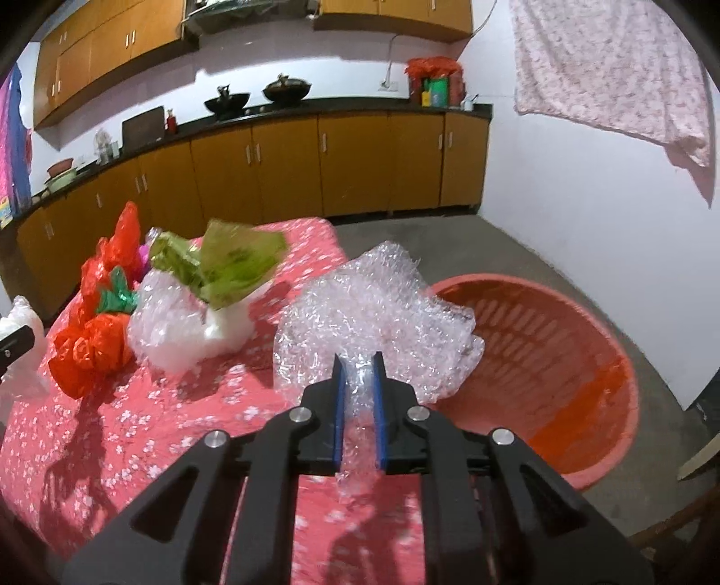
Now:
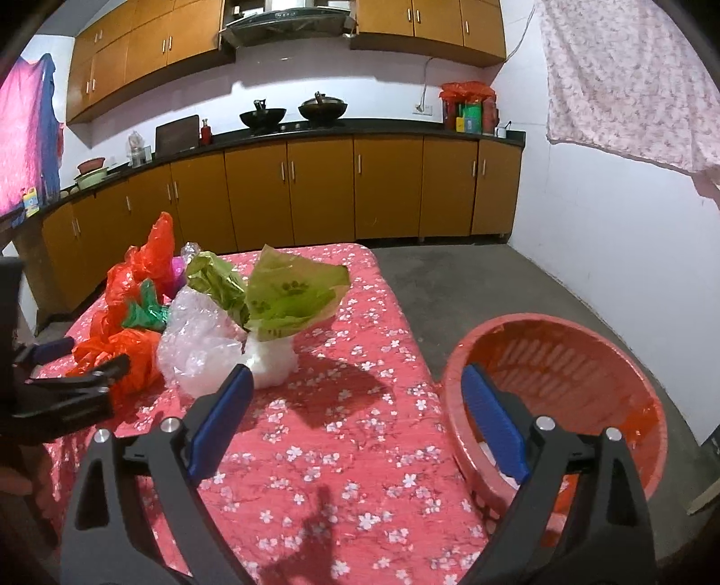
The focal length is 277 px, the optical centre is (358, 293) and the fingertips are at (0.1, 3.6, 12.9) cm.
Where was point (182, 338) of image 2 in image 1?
[147, 313]
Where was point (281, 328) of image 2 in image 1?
[229, 292]
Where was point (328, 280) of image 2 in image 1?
[270, 246]
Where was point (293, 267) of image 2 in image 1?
[236, 235]
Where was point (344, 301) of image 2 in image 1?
[299, 269]
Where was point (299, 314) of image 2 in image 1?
[244, 279]
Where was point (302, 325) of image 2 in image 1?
[248, 288]
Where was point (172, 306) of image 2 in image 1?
[140, 288]
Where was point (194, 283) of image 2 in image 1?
[157, 264]
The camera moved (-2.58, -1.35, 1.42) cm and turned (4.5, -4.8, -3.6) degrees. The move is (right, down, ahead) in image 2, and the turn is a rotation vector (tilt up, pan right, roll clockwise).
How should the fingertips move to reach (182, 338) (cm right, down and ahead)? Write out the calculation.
Same point in image 1: (147, 313)
Lens distortion: too large to triangulate
Depth: about 17.8 cm
Right of the camera: about -13.4 cm
Down from the camera: about 3.4 cm
Offset = (right, down, depth) - fingertips = (-13.4, 3.4, 17.8) - (0.1, 3.6, 12.9) = (-13.5, -0.2, 4.9) cm
Between the fingers? no
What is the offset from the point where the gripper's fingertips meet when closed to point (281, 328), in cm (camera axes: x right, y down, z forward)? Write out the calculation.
Same point in image 1: (229, 292)
Lens distortion: too large to triangulate
Depth: about 17.8 cm
Right of the camera: about -5.1 cm
Down from the camera: about 2.3 cm
Offset = (right, down, depth) - fingertips = (-5.1, 2.3, 17.8) - (0.1, 3.6, 12.9) = (-5.2, -1.3, 4.9) cm
Between the fingers? no
